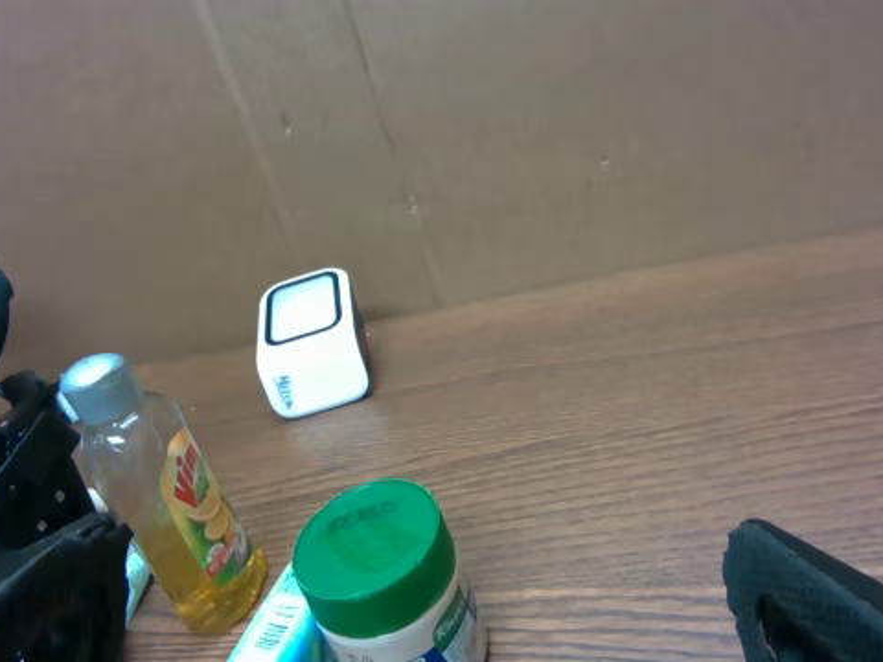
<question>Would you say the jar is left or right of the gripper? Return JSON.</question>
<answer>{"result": "left"}</answer>
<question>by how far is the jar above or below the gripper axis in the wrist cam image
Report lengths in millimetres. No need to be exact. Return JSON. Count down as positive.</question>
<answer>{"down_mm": 111}</answer>
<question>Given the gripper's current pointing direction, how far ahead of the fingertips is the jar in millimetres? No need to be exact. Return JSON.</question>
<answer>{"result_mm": 105}</answer>
